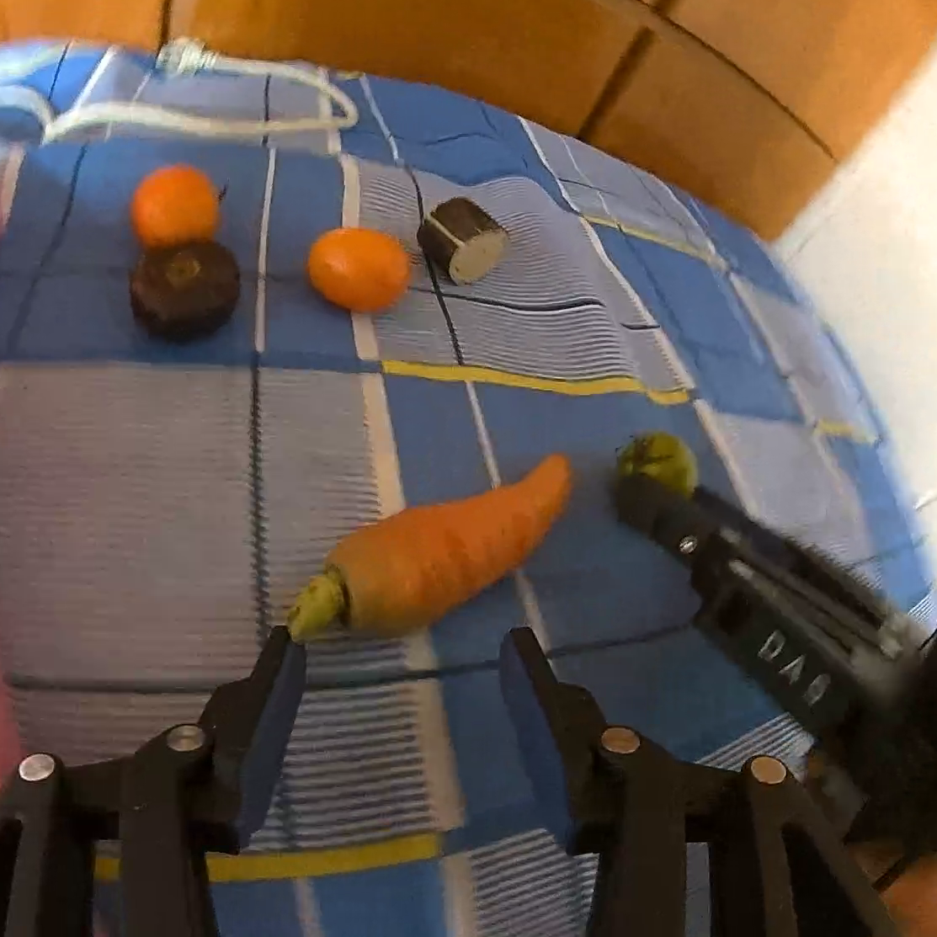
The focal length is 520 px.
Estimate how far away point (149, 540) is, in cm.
13.0
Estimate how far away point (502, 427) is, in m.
0.185
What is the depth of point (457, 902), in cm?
10.6
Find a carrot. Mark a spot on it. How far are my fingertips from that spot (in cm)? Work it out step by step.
Where the fingertips would meet: pixel (398, 637), depth ≈ 13.1 cm
Carrot: pixel (447, 548), depth ≈ 12.7 cm
Ahead = object depth - fingertip depth = 12.7 - 13.1 = -0.4 cm
Right of the fingertips ≈ 1.2 cm
Down from the fingertips ≈ -2.4 cm
Straight-line distance = √(ahead² + right² + down²) = √((-0.4)² + 1.2² + (-2.4)²) = 2.7 cm
